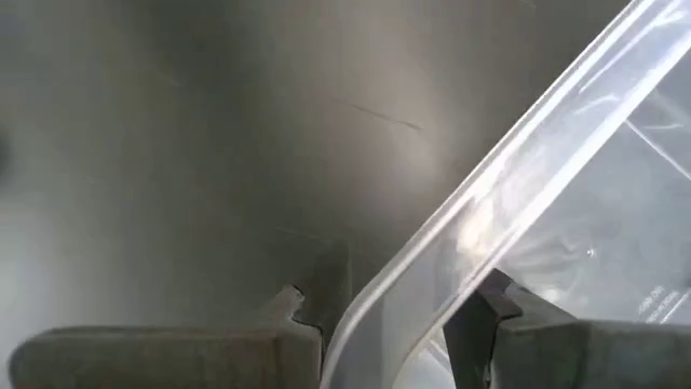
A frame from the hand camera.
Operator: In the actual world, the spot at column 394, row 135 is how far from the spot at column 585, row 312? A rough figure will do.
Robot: about 14 cm
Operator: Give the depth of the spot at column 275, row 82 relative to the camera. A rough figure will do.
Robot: about 22 cm
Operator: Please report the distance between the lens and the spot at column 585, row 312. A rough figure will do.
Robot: about 18 cm
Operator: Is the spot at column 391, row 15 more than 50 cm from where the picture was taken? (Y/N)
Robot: N
